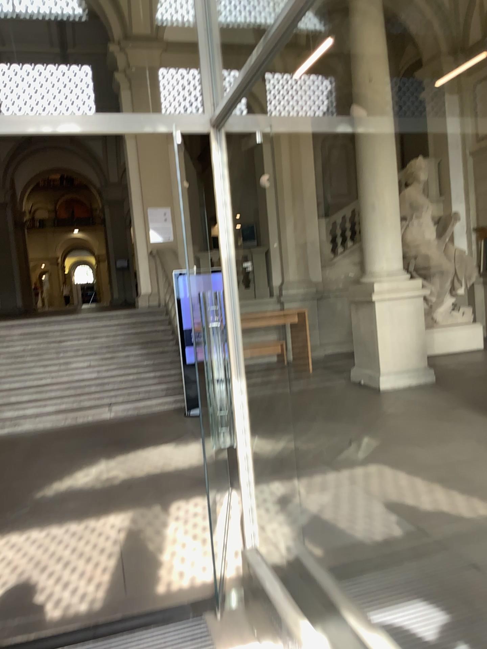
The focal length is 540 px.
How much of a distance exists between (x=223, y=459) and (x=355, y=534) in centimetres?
193

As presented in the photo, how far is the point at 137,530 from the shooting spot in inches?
139

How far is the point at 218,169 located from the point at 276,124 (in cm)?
34

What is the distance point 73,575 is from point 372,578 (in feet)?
5.36

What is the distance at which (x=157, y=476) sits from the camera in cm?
455

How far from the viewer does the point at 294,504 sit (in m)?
3.78

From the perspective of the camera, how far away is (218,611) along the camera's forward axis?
2.65 metres

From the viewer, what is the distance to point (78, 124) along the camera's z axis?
244 centimetres

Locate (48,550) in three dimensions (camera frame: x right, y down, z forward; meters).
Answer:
(-1.20, 1.44, 3.33)

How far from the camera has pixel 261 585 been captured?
216 centimetres

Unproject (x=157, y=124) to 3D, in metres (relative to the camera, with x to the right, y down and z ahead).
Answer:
(-0.39, -0.89, 2.48)

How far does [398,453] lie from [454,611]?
2.20 metres

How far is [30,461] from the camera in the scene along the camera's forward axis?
4.97 metres

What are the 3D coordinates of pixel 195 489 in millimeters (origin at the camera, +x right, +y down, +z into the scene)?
(-368, 1345, 4215)

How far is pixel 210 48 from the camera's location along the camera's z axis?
2555 mm

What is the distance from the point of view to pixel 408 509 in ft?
11.5
